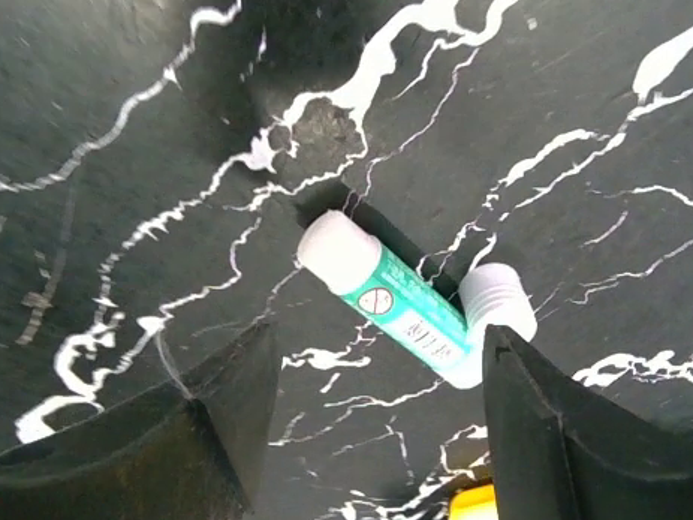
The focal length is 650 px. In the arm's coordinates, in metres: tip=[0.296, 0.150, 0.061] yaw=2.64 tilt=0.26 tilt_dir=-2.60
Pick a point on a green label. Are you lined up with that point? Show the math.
Green label: at (394, 300)
Going straight down, the gripper lands at: (364, 252)
Error right in the picture ~ 0.007 m
Error up in the picture ~ -0.015 m
Picture right, in the arm's axes = (cos(yaw), sin(yaw)) = (cos(2.64), sin(2.64)) = (-0.877, 0.481)
Picture up, in the arm's axes = (-sin(yaw), cos(yaw)) = (-0.481, -0.877)
Move = error right * picture right + error up * picture up = 0.007 * (-0.877, 0.481) + (-0.015) * (-0.481, -0.877) = (0.001, 0.017) m
Goal = tip + move = (0.296, 0.150) + (0.001, 0.017) = (0.297, 0.167) m
Distance to move = sqrt(0.001**2 + 0.017**2) = 0.017 m
Lined up (within 0.02 m)? 0.017 < 0.02, so yes
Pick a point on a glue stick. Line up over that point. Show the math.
Glue stick: at (355, 265)
Going straight down, the gripper lands at: (364, 252)
Error right in the picture ~ -0.002 m
Error up in the picture ~ -0.002 m
Picture right, in the arm's axes = (cos(yaw), sin(yaw)) = (cos(2.64), sin(2.64)) = (-0.877, 0.481)
Picture up, in the arm's axes = (-sin(yaw), cos(yaw)) = (-0.481, -0.877)
Move = error right * picture right + error up * picture up = -0.002 * (-0.877, 0.481) + (-0.002) * (-0.481, -0.877) = (0.003, 0.001) m
Goal = tip + move = (0.296, 0.150) + (0.003, 0.001) = (0.299, 0.151) m
Distance to move = sqrt(0.003**2 + 0.001**2) = 0.003 m
Already lined up (within 0.02 m)? 0.003 < 0.02, so yes
